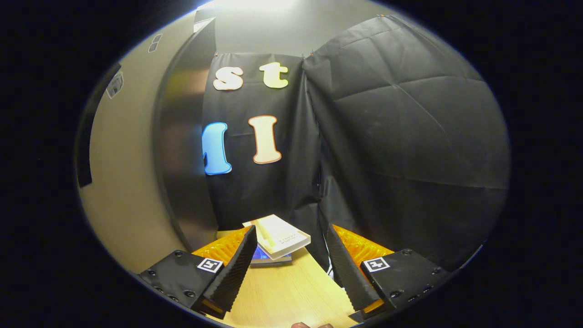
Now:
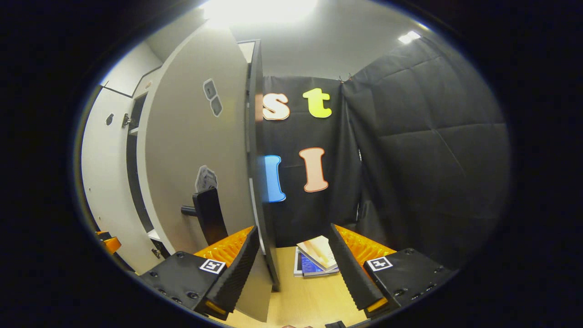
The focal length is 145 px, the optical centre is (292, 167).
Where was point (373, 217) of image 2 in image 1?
[336, 194]
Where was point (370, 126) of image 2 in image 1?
[326, 92]
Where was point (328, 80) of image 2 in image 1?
[290, 56]
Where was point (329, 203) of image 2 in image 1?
[286, 177]
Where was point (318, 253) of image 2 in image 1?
[263, 235]
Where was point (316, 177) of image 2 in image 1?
[267, 147]
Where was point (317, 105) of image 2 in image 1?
[273, 76]
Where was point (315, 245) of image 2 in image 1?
[262, 225]
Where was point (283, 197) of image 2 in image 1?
[228, 169]
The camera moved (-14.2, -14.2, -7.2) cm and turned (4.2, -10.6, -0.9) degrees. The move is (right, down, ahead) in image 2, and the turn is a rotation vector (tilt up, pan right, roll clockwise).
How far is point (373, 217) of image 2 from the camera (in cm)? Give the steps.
In image 1: (336, 194)
Lens distortion: too large to triangulate
Estimated depth ≈ 83.5 cm
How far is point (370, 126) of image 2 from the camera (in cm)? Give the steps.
In image 1: (326, 92)
Lens distortion: too large to triangulate
Estimated depth ≈ 75.4 cm
